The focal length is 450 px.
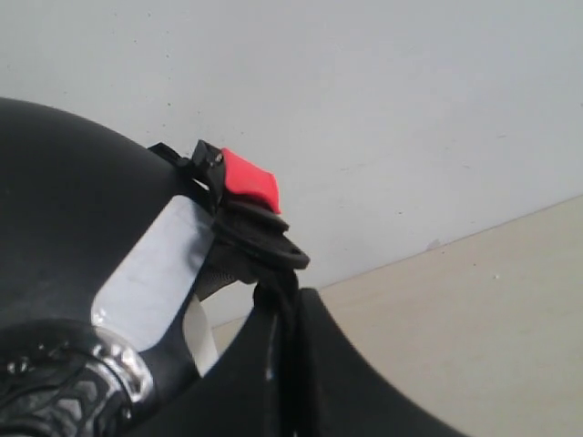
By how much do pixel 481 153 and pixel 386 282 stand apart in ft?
0.658

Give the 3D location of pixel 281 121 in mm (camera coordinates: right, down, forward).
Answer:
(-11, -93, 527)

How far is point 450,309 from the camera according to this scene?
48.3 centimetres

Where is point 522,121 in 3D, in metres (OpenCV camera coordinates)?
(0.246, -0.084, 0.481)

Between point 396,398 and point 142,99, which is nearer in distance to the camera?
point 396,398

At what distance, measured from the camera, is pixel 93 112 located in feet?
1.863

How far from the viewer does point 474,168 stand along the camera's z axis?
522 mm

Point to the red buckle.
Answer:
[250,178]

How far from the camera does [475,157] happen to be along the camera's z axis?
51.3 cm

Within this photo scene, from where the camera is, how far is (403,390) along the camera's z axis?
1.423 ft

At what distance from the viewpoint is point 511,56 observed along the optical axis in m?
0.445

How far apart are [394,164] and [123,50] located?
0.339 metres

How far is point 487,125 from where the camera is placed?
489 mm

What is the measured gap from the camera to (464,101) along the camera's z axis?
0.479 meters

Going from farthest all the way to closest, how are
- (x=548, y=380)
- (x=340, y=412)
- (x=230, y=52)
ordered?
(x=230, y=52) → (x=548, y=380) → (x=340, y=412)

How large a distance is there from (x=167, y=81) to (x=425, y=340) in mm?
404

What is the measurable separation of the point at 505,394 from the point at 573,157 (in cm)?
27.2

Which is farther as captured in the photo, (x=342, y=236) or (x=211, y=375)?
(x=342, y=236)
